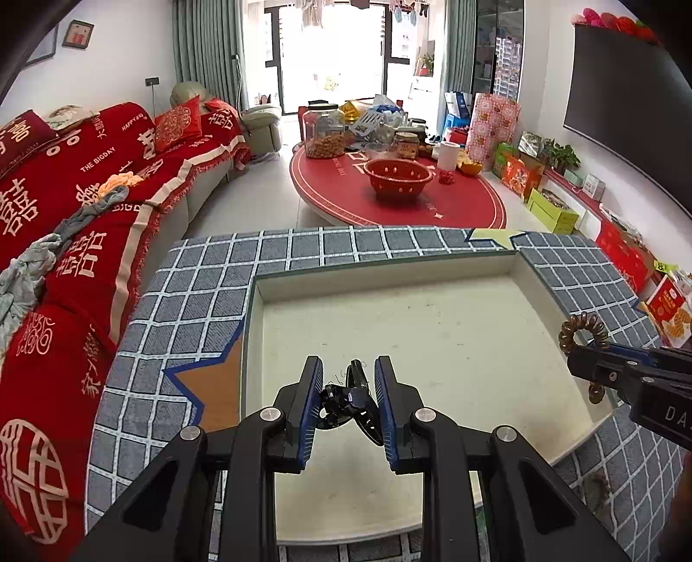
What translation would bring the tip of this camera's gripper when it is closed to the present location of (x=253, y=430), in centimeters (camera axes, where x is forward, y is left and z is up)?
(-6.5, 2.7, -0.3)

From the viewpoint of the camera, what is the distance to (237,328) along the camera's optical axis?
0.234 metres

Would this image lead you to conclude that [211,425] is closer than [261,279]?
Yes

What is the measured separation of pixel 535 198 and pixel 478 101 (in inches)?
42.29

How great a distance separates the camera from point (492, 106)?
1.635m

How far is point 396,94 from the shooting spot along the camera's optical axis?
134.82 inches

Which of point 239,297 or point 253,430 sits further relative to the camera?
point 239,297

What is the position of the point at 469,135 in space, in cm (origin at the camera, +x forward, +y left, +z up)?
(193.8, -110.1, 146.0)

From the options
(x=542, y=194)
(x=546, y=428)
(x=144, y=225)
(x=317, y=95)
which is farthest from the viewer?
(x=317, y=95)

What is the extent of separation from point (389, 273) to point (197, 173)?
1.341 meters

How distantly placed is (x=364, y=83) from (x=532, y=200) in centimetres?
336.7

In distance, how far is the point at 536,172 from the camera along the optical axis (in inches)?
61.62

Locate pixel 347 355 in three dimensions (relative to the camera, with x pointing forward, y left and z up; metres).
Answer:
(0.212, 0.001, -0.048)

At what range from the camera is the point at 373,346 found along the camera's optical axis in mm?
217

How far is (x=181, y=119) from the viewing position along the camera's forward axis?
1.284 m

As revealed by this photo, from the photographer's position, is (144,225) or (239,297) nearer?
(239,297)

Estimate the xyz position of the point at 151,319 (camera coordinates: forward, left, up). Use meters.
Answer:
(0.236, 0.220, -0.026)

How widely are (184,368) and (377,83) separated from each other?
467.6 centimetres

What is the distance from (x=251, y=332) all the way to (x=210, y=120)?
6.455 feet

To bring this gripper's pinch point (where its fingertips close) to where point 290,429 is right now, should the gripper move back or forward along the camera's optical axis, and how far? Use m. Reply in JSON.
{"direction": "back", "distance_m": 0.061}

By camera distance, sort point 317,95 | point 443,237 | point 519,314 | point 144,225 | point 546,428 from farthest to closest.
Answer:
point 317,95
point 144,225
point 443,237
point 519,314
point 546,428

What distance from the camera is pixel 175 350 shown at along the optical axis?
0.705ft

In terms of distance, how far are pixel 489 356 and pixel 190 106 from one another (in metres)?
2.166

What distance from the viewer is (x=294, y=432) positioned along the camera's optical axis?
69 mm

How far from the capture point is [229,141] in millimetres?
1501

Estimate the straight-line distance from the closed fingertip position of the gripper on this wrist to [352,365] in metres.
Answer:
0.005

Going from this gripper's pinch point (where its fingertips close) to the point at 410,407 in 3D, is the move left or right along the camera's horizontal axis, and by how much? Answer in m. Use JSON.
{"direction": "right", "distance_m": 0.020}
